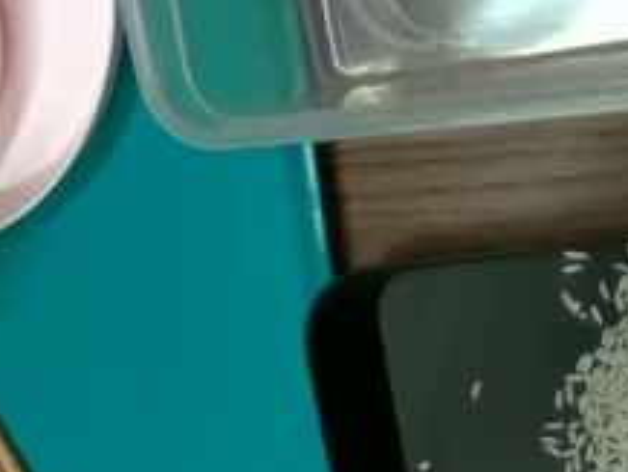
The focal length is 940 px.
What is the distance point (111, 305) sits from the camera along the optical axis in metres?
0.365

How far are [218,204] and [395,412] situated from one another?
9.7 centimetres

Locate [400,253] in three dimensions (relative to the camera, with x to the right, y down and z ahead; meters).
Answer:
(0.029, 0.006, 0.318)

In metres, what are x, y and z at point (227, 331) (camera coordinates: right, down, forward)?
(-0.032, 0.035, 0.347)

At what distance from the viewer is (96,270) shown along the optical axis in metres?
0.364

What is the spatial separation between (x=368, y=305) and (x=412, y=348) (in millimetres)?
21

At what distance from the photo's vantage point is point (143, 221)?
13.87 inches

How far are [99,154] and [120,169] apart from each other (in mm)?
10

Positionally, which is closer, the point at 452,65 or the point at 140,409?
the point at 452,65

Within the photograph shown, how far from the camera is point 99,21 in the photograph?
0.336m

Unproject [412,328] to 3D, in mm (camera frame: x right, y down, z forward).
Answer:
(33, 31, 317)

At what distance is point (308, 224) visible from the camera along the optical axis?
319mm

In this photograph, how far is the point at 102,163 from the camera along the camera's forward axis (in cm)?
35.5

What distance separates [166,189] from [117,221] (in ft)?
0.084

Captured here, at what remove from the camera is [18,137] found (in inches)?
14.36

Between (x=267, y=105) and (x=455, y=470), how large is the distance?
14.3 centimetres

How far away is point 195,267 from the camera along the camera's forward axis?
0.348m

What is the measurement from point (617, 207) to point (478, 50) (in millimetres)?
65

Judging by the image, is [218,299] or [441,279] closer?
[441,279]

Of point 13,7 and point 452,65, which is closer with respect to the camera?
point 452,65

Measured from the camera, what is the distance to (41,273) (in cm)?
37.4
